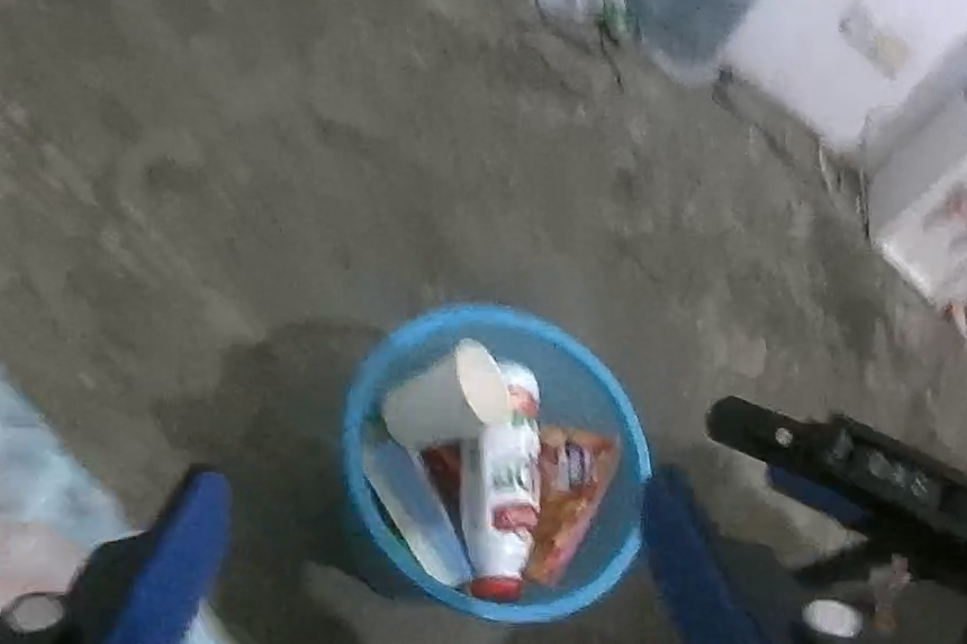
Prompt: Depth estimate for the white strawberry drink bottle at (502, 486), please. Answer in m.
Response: Approx. 0.559 m

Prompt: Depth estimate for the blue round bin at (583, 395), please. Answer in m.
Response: Approx. 0.613 m

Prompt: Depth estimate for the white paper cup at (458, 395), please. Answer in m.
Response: Approx. 0.530 m

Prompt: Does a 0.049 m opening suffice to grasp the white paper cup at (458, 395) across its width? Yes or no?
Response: No

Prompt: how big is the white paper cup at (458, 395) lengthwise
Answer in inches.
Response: Approx. 4.2 in

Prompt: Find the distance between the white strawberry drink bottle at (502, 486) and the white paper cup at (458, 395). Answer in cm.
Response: Approx. 9.3 cm

